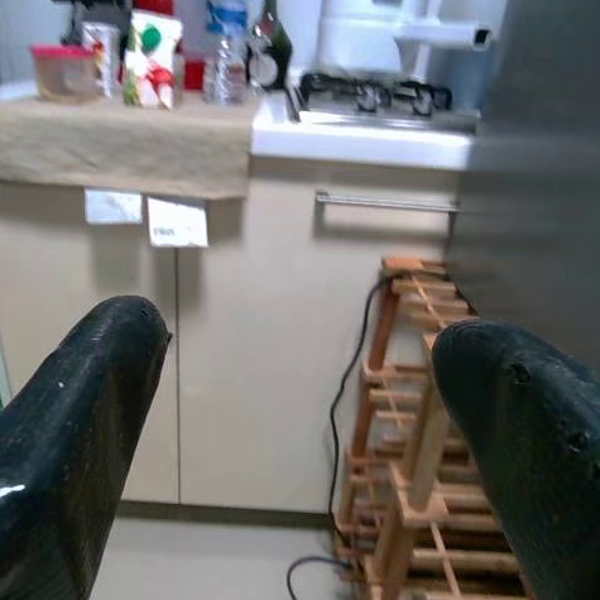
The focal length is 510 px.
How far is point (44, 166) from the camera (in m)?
0.62
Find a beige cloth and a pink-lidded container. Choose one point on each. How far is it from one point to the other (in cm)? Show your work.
Beige cloth: pixel (190, 150), depth ≈ 60.9 cm
Pink-lidded container: pixel (63, 68), depth ≈ 63.7 cm
Gap across the image ≈ 19.7 cm
Depth gap = 63.7 - 60.9 = 2.8 cm
Distance = √(gap across the image² + depth gap²) = √(19.7² + 2.8²) = 19.9 cm
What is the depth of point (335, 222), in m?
0.66
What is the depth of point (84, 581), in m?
0.07
